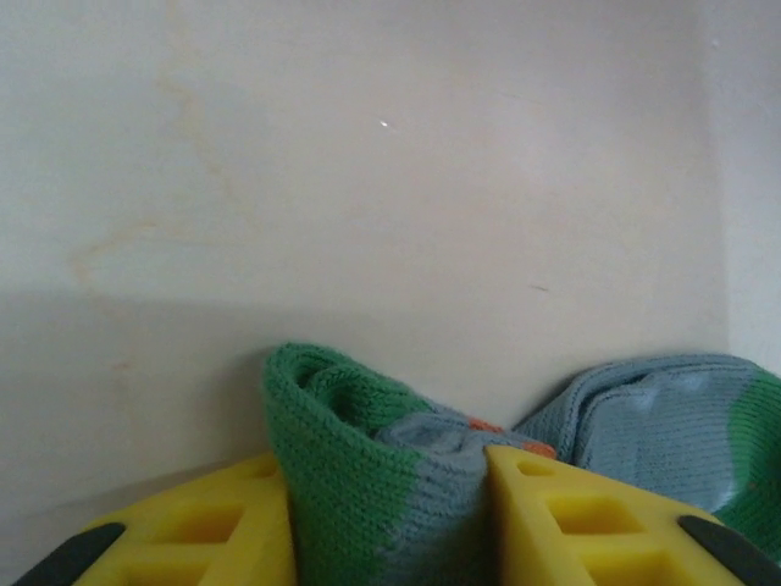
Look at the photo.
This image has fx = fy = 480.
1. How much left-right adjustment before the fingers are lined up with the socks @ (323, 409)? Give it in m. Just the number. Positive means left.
0.011
